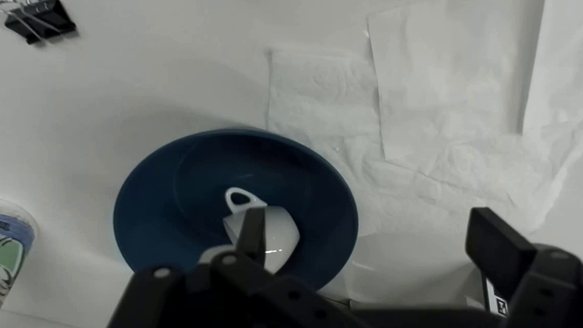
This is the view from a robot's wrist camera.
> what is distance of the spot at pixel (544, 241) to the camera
15.6 inches
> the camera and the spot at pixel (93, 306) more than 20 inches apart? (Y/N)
N
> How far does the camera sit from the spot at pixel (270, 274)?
4.1 inches
